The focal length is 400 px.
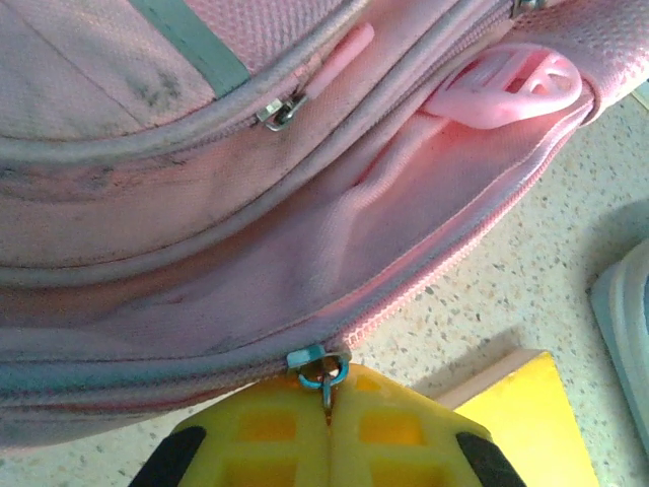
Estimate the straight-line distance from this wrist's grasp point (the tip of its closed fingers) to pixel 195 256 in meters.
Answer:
0.059

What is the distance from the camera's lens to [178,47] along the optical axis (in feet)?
0.309

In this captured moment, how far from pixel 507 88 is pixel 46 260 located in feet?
0.458

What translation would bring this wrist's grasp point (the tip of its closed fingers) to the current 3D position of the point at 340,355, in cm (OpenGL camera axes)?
(0.2, 1.0, 0.7)

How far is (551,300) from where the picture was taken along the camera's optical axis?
7.69 inches

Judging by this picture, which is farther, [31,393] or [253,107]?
[253,107]

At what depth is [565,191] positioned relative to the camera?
20.2 cm

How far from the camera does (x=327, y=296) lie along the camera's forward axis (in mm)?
95

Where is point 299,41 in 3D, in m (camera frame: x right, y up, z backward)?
(-0.006, 0.052, -0.100)

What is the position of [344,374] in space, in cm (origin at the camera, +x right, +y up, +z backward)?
(0.4, -2.7, -8.2)

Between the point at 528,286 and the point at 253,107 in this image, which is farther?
the point at 528,286

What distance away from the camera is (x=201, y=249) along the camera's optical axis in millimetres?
123

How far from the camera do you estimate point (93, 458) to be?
12.8 centimetres

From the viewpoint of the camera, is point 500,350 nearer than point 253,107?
No

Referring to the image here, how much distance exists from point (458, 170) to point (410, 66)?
0.035 m

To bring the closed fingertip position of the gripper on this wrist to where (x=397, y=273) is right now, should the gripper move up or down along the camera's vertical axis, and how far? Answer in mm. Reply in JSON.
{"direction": "up", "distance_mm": 27}

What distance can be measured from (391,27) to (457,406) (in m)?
0.140

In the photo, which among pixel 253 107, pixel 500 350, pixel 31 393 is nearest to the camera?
pixel 31 393

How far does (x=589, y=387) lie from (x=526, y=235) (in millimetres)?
87

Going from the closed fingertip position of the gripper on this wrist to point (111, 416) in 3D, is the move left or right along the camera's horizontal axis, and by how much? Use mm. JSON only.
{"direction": "left", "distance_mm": 49}

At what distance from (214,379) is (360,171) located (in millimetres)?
72

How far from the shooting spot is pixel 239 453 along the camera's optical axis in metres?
0.058

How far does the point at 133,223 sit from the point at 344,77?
75 mm

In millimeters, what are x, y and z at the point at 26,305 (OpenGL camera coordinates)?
(-84, -18, -111)

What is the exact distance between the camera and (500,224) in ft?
0.613

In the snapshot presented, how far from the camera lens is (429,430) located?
0.063 meters

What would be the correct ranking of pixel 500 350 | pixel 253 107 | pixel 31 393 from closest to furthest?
1. pixel 31 393
2. pixel 253 107
3. pixel 500 350
